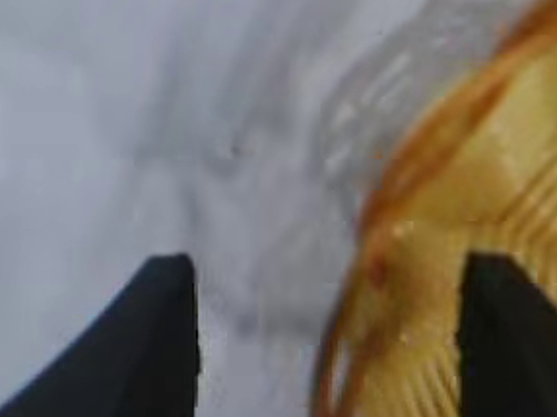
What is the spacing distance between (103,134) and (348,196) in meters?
0.044

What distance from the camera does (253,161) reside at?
0.584 ft

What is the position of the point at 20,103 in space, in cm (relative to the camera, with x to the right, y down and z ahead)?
(-4.4, -1.8, 17.4)

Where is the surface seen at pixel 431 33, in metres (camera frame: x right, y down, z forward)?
(0.027, -0.031, 0.173)

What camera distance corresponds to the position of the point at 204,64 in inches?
6.83

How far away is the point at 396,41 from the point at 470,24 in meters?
0.013

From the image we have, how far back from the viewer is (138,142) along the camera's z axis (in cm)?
17.7

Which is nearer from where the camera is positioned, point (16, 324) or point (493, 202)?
point (493, 202)

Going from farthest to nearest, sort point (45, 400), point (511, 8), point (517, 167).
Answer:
1. point (511, 8)
2. point (517, 167)
3. point (45, 400)

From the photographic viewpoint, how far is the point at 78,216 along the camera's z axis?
180 millimetres

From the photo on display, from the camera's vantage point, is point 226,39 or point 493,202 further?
point 226,39

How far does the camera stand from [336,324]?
18.6 cm

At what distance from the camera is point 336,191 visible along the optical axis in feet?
0.590

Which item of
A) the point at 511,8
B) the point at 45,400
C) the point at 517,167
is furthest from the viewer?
the point at 511,8

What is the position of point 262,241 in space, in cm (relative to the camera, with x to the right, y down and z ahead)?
(-0.3, 0.6, 18.2)

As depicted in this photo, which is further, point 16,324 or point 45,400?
point 16,324

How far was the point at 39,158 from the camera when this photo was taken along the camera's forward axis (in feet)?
0.580

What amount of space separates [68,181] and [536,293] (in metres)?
0.096

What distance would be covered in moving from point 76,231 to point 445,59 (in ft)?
0.235

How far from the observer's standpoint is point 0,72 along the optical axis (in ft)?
0.568

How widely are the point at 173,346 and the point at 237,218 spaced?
0.075m

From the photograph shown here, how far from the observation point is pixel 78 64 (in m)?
0.173

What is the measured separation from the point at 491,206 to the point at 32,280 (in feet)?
0.271
